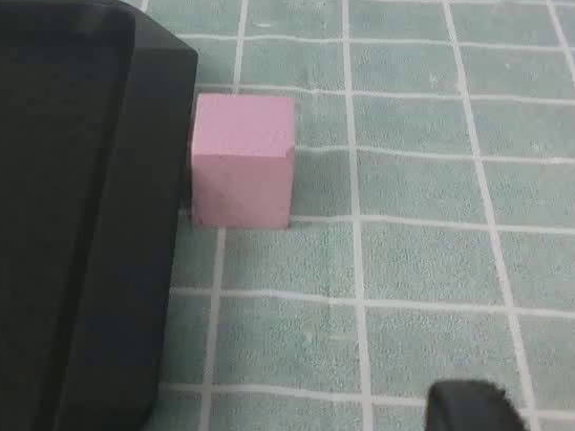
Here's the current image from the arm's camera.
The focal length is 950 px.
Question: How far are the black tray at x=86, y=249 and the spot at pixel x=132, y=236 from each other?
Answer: 2.7 cm.

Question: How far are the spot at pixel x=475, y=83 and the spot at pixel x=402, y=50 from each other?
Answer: 3.8 cm.

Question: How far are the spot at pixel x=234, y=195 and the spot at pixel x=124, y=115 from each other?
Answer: 5.3 cm.

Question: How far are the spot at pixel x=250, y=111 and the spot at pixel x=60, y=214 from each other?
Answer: 7.8 cm.

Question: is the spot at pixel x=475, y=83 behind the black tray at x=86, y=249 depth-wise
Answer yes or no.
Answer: Yes.

